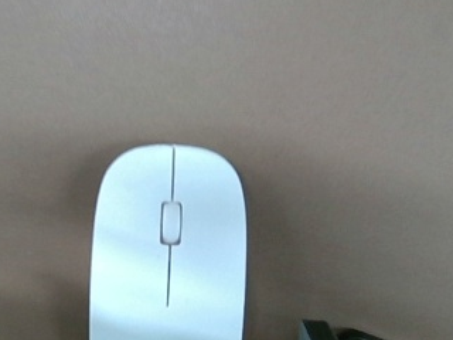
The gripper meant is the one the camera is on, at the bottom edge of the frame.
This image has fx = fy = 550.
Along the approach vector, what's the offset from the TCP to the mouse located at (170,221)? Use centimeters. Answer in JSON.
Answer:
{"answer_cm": 4.3}
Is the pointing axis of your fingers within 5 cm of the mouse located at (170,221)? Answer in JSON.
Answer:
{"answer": true}
